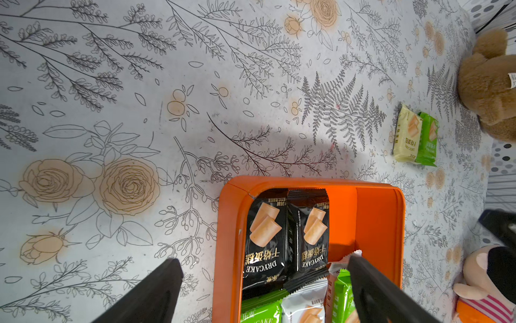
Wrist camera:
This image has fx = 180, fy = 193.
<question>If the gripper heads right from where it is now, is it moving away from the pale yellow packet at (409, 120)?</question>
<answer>No</answer>
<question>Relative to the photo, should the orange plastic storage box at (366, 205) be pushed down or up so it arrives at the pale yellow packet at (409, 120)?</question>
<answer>Up</answer>
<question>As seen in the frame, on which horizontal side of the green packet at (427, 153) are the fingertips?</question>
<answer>Left</answer>
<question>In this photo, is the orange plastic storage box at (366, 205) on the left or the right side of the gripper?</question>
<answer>Right</answer>
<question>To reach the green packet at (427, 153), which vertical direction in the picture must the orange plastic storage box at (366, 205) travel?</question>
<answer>Up</answer>
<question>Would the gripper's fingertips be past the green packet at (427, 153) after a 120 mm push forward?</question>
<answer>No</answer>
